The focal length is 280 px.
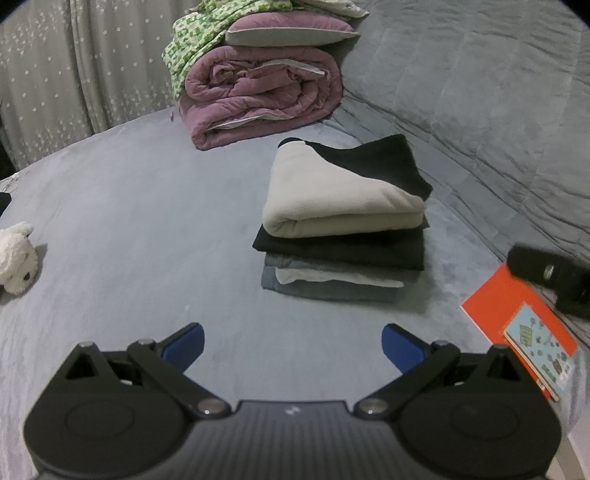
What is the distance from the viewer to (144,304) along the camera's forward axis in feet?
1.232

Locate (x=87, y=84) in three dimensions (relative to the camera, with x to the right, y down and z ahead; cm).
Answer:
(-112.7, -96.6, 95.6)

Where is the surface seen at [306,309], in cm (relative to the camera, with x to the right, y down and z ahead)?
(1.9, 6.8, 37.8)

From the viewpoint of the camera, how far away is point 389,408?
0.191 feet

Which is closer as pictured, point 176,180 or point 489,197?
point 489,197

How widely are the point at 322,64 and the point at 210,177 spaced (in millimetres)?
527

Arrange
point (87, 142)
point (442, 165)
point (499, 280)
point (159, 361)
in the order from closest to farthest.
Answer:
point (159, 361), point (499, 280), point (442, 165), point (87, 142)

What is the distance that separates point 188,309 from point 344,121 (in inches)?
29.56

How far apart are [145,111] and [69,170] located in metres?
0.745

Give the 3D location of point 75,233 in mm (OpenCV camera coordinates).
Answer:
(-506, -63, 494)

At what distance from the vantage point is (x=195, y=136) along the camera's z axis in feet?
2.312

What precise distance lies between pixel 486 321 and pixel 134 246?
623 millimetres

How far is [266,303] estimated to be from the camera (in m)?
0.385

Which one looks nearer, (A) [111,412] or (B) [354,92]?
(A) [111,412]

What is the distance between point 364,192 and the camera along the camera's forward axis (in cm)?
33.2

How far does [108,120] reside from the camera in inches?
45.51

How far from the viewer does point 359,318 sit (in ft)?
1.203

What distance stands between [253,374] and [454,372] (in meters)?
0.273

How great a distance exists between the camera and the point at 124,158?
29.45 inches

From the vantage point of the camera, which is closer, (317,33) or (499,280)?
(499,280)

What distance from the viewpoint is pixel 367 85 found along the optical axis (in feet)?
2.272

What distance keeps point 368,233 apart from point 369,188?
5.8 centimetres

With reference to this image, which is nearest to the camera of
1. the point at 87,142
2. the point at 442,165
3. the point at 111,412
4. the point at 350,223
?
the point at 111,412
